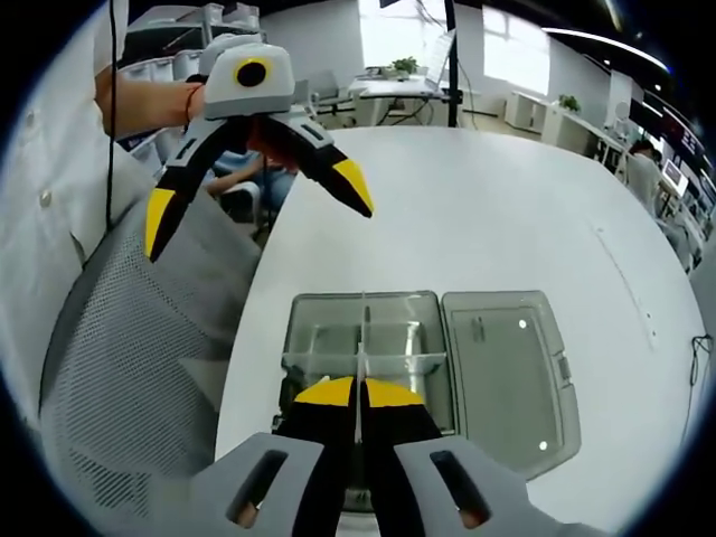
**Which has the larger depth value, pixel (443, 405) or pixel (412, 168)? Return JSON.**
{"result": "pixel (412, 168)"}

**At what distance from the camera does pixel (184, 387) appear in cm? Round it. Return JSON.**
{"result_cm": 17}

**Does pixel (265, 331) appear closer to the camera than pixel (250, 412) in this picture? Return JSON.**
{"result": false}

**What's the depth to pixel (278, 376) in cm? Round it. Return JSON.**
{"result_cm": 19}

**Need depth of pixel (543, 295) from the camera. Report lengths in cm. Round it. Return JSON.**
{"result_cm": 18}

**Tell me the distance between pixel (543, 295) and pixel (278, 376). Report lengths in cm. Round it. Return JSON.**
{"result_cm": 26}

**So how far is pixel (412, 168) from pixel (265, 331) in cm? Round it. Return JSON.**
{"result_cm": 38}

